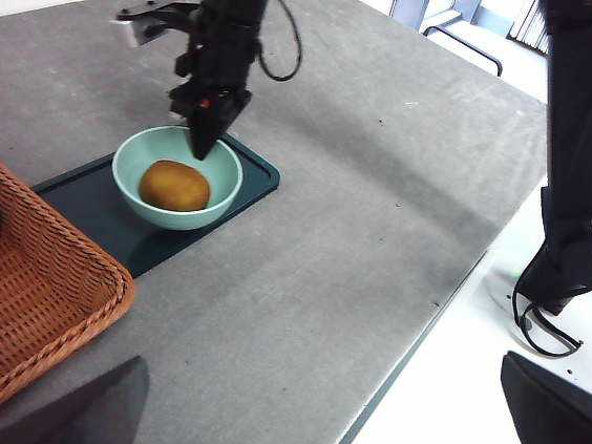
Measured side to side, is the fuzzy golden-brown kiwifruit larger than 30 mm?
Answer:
yes
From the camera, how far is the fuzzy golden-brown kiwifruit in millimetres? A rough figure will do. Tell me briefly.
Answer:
The depth at the fuzzy golden-brown kiwifruit is 509 mm.
